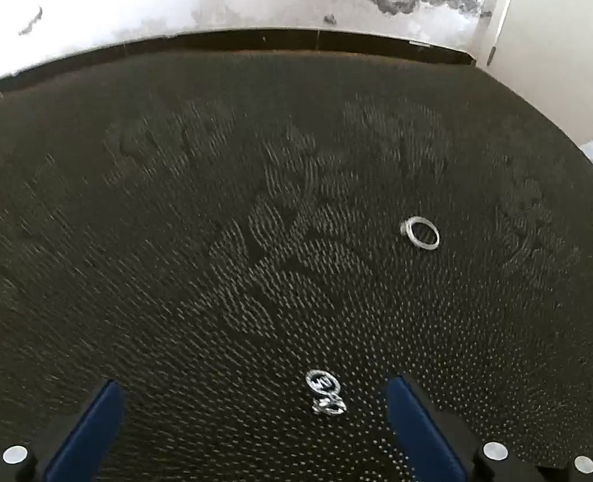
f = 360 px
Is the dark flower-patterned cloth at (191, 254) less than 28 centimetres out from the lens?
Yes
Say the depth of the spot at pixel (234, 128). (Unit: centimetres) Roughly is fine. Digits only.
22
